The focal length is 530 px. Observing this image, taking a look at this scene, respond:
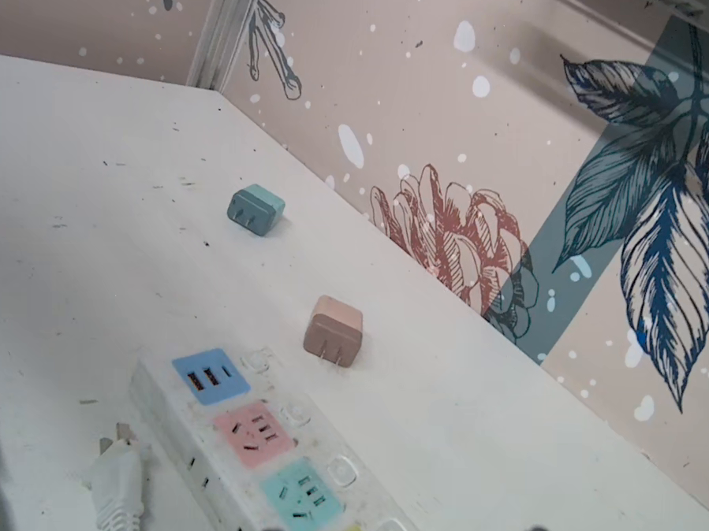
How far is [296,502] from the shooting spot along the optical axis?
0.27m

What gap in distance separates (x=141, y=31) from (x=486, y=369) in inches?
24.80

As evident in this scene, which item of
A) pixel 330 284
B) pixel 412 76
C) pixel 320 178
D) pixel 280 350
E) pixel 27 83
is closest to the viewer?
pixel 280 350

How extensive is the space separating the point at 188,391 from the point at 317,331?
13.1 cm

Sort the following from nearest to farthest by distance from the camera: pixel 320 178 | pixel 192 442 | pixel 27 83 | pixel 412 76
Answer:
1. pixel 192 442
2. pixel 27 83
3. pixel 412 76
4. pixel 320 178

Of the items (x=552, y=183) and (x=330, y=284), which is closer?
(x=330, y=284)

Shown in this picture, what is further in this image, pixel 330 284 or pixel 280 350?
pixel 330 284

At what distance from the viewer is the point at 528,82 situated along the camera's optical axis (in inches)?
23.59

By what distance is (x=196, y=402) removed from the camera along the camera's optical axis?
29.3 cm

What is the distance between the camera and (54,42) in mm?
691

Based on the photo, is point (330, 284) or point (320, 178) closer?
point (330, 284)

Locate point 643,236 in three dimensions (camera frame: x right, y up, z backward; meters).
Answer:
(0.314, 0.029, -0.547)

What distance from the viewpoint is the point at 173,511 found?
275mm

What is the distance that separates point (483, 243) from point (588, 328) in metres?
0.15

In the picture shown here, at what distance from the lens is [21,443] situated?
27.1 cm

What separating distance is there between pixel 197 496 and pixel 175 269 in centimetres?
19.2

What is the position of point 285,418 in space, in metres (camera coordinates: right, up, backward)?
(-0.038, -0.082, -0.312)

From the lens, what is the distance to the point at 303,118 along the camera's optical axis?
784mm

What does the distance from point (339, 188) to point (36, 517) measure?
56.4 cm

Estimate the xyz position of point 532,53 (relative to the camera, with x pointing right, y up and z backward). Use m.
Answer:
(0.208, 0.229, -0.593)

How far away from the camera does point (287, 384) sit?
334 millimetres

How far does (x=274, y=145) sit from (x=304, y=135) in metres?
0.06

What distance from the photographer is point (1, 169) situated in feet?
1.42
